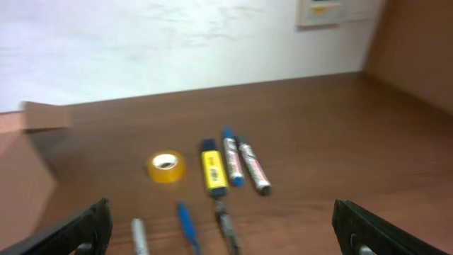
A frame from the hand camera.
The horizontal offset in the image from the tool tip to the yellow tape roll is 9.3 centimeters left.
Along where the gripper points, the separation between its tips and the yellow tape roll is 23.0 centimeters.
